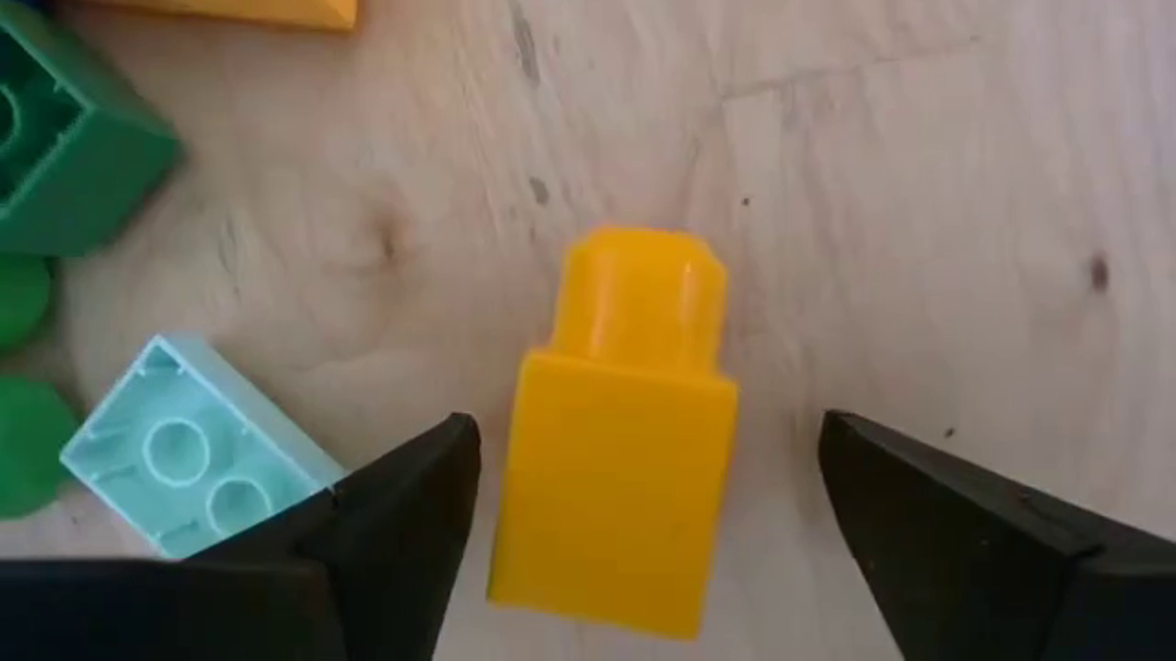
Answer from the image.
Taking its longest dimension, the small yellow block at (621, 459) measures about 56 mm.
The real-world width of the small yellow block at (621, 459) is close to 31 mm.
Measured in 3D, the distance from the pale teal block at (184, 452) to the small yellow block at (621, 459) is 91 mm.
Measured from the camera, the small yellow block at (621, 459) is 82 mm away.
